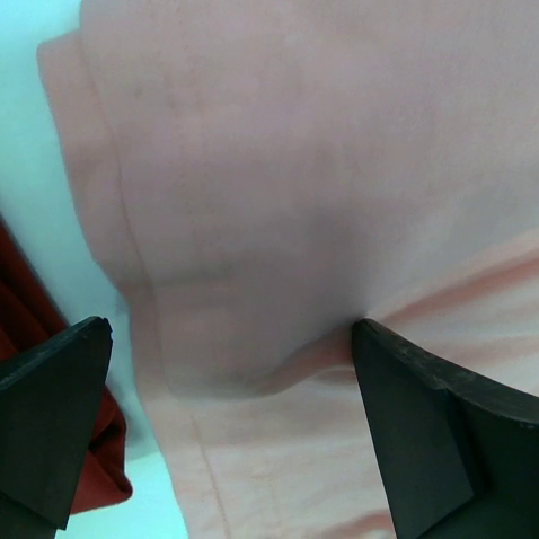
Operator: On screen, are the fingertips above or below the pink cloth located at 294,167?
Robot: below
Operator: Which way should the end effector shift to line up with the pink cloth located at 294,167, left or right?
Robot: right
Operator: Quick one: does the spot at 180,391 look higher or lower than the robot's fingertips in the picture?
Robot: lower
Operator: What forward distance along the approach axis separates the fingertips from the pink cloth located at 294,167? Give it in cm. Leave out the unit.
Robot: 2.6
